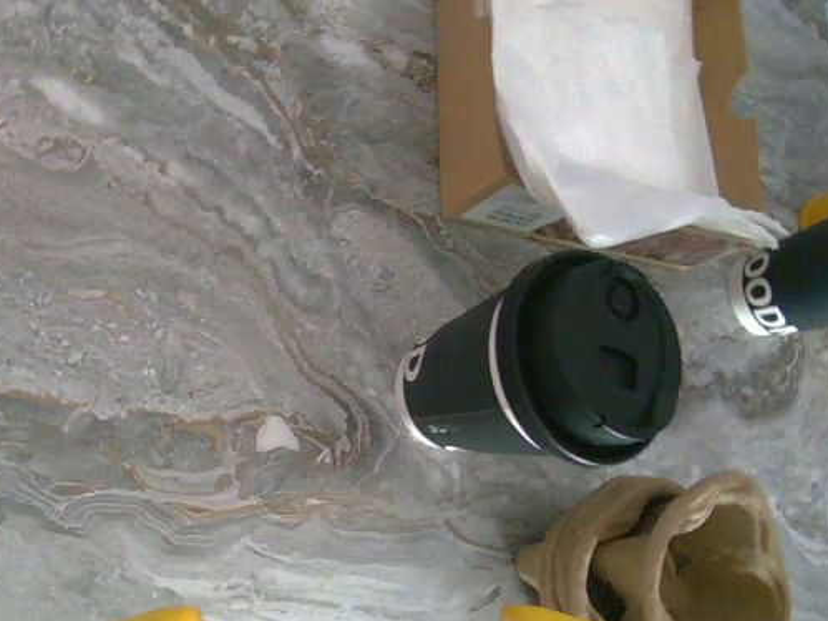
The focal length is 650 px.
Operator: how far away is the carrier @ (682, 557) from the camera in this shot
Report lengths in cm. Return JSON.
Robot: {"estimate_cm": 34}
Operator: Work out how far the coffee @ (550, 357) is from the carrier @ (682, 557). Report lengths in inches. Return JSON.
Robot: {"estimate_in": 7}
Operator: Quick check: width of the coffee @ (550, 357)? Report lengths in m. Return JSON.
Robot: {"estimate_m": 0.11}
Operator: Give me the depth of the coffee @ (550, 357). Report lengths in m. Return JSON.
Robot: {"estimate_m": 0.24}
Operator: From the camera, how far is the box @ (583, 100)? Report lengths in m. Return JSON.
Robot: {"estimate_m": 0.40}
